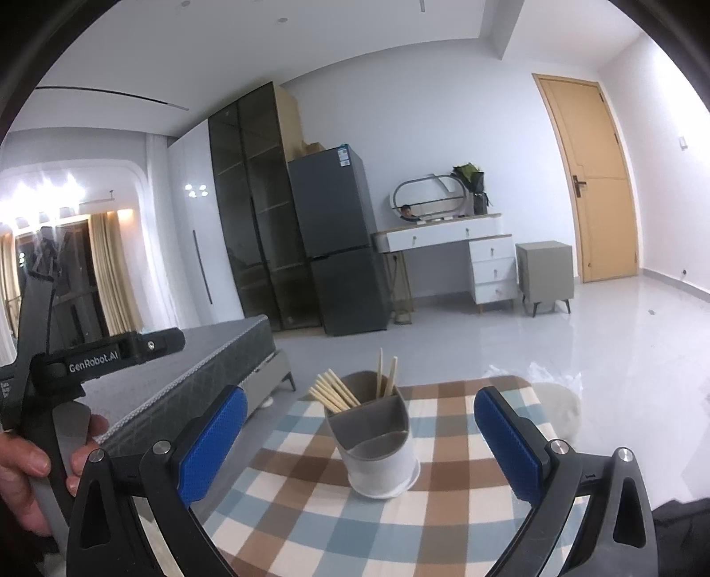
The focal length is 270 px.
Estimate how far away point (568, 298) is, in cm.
150.0
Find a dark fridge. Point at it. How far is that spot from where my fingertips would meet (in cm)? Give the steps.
Where the fingertips would meet: at (364, 383), depth ≈ 12.9 cm
Dark fridge: at (329, 183), depth ≈ 178.3 cm
Forward = object depth − fingertip depth = 178.3 − 12.9 = 165.4 cm
Right of the fingertips ≈ -23.4 cm
Down from the fingertips ≈ -91.7 cm
Distance = √(forward² + right² + down²) = √(165.4² + (-23.4)² + (-91.7)²) = 190.6 cm
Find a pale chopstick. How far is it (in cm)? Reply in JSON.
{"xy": [390, 379], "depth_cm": 38.1}
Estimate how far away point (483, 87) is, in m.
1.703
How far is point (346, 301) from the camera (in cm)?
203.1
